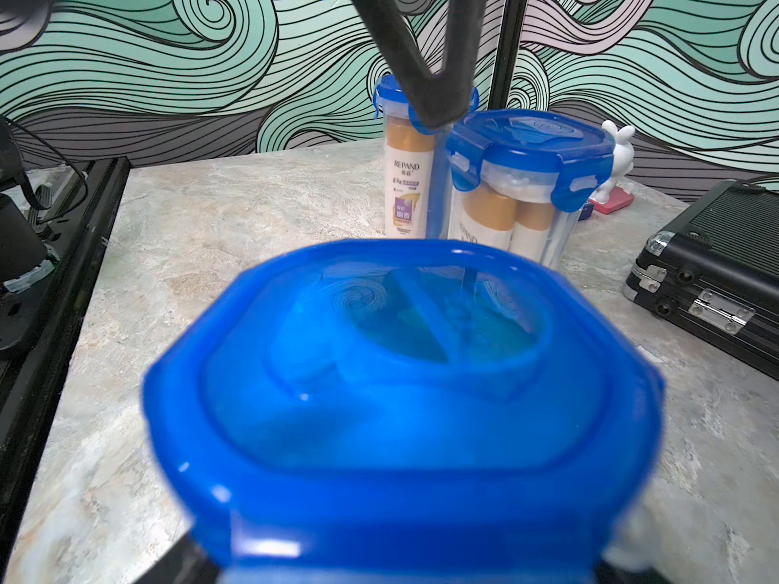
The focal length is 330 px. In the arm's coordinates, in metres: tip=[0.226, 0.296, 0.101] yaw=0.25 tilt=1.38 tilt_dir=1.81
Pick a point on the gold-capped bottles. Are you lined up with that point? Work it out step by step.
Gold-capped bottles: pixel (487, 207)
Spot straight below the gripper: (381, 580)
Offset right in the image ≈ 0.053 m
Offset up in the image ≈ 0.136 m
Image right, in the arm's axes = (cos(yaw), sin(yaw)) = (cos(0.25), sin(0.25)) = (0.969, 0.247)
Image up, in the arm's axes = (-sin(yaw), cos(yaw)) = (-0.247, 0.969)
Move = offset right · image right + offset up · image up = 0.053 · (0.969, 0.247) + 0.136 · (-0.247, 0.969) = (0.018, 0.145) m
Target = tip + move = (0.226, 0.296) + (0.018, 0.145) = (0.244, 0.441) m
Distance to move = √(0.018² + 0.145²) = 0.146 m
Lined up (within 0.02 m)? 0.146 ≥ 0.02, so no
